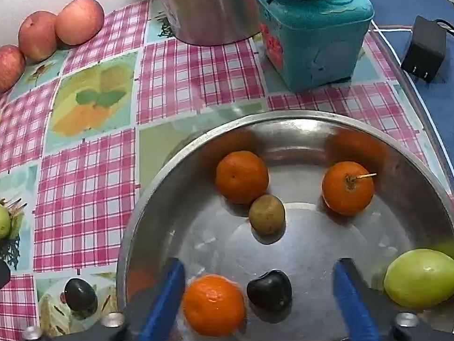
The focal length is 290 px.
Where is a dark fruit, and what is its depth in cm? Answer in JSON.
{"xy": [269, 290], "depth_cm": 17.0}
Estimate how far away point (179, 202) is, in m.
0.203
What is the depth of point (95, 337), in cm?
6.2
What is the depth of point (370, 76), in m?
0.254
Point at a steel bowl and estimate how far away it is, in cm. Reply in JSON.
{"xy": [437, 191], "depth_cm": 17.2}
